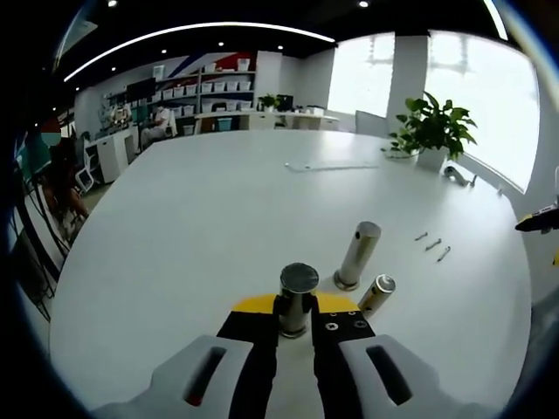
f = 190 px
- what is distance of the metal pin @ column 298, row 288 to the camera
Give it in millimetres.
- 89 mm.
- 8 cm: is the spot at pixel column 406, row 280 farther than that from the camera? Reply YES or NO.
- YES.
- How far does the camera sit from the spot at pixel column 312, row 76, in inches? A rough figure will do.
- 153 in.
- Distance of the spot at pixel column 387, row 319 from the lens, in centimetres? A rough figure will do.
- 13 cm.
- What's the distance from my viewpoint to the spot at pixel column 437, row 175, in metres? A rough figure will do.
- 0.59 m.
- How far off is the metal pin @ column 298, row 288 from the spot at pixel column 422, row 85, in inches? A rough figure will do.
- 117 in.
